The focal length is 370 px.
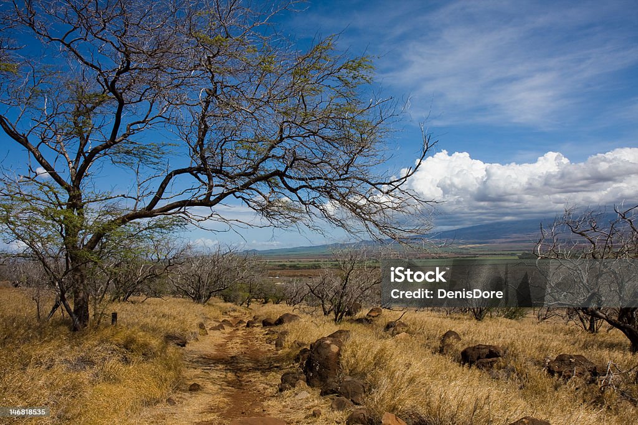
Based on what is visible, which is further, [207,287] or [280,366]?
[207,287]

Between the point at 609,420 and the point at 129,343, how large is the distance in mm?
10439

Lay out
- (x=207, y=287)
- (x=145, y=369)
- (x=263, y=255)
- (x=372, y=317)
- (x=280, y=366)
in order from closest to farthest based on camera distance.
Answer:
(x=145, y=369) < (x=280, y=366) < (x=372, y=317) < (x=207, y=287) < (x=263, y=255)

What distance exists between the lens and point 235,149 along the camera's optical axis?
29.8ft

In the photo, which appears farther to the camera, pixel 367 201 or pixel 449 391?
pixel 367 201

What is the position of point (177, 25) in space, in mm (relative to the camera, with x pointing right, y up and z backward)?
(-3254, 4291, -8562)

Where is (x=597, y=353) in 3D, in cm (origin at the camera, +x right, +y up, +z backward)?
(894, -455, -1199)

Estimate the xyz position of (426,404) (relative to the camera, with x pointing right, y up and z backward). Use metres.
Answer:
(1.77, -3.15, -6.13)

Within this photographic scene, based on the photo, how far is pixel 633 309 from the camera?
36.6 ft

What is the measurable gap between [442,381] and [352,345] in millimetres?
2341

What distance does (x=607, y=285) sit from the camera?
11148 mm

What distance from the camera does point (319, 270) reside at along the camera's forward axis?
70.1ft

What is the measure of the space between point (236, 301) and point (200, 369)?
27421mm

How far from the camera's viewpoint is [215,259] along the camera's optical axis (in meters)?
28.8

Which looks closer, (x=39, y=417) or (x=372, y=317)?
(x=39, y=417)

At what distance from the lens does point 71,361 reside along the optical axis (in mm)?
7410

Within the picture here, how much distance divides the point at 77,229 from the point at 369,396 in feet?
24.2

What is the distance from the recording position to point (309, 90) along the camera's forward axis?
826 cm

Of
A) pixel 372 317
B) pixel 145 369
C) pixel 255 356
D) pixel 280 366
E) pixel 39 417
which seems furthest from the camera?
pixel 372 317

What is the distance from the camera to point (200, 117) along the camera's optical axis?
8.86 metres

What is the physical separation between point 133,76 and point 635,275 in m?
15.2

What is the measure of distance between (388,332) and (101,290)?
35.0ft

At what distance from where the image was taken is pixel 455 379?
8.09 m
